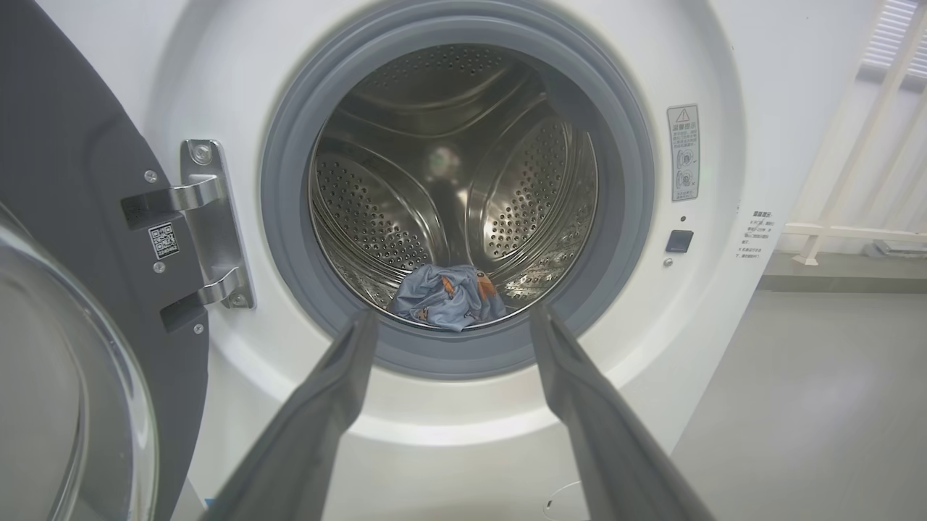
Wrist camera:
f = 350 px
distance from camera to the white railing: 133.2cm.
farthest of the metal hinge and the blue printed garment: The blue printed garment.
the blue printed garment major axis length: 14.1cm.
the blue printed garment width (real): 8.2cm.
